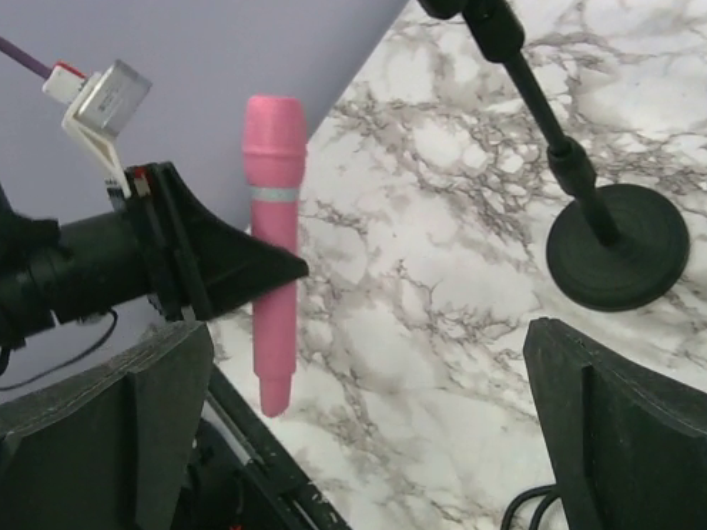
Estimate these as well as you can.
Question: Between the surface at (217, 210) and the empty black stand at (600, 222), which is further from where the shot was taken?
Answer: the surface at (217, 210)

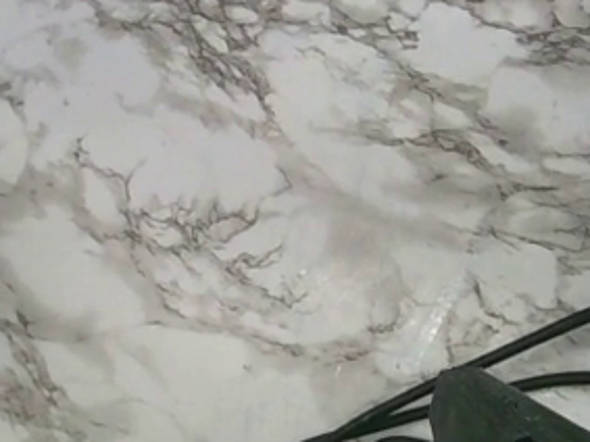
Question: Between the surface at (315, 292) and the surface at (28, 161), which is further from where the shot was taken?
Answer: the surface at (28, 161)

